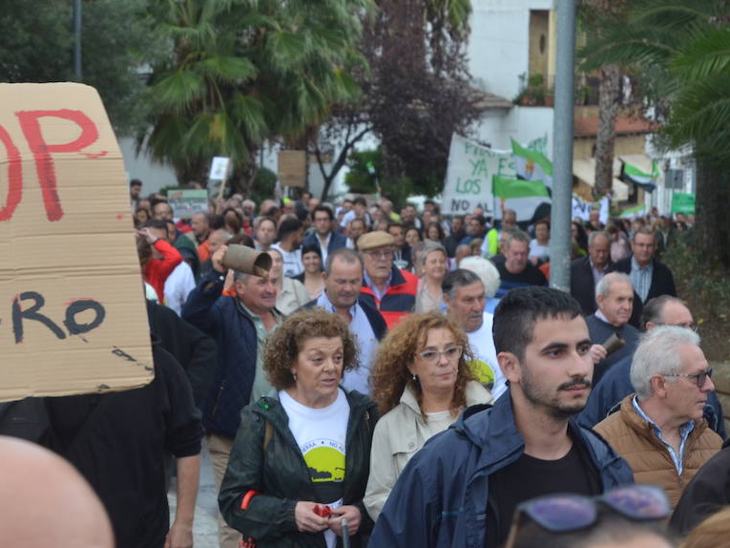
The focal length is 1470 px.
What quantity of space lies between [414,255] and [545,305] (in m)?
8.70

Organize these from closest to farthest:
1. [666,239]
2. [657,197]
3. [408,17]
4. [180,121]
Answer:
[666,239]
[180,121]
[408,17]
[657,197]

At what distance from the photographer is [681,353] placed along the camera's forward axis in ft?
16.9

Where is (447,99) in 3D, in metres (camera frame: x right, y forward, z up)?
(2.56, 46.02, 5.44)

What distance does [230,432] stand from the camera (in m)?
7.55

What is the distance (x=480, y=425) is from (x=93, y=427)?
5.34ft

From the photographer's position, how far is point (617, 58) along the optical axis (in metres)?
18.2

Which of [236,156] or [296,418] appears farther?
[236,156]

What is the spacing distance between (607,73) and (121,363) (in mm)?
34933

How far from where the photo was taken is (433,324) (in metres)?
5.56

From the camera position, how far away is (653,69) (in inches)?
764

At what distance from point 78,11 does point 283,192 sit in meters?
13.6

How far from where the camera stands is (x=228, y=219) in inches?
556

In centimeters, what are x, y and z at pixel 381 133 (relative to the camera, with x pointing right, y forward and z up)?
(51, 4659, 446)

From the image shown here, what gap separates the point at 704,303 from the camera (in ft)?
54.4

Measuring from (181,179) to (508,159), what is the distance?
14436mm

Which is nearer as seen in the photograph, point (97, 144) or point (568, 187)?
point (97, 144)

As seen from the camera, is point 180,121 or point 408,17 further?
point 408,17

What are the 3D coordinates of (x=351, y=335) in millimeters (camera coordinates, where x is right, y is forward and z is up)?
(-55, 6020, -251)

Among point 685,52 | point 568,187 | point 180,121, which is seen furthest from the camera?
point 180,121

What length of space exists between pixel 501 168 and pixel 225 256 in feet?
52.4

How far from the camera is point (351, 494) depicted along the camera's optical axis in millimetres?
5377

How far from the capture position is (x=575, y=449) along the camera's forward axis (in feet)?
13.2
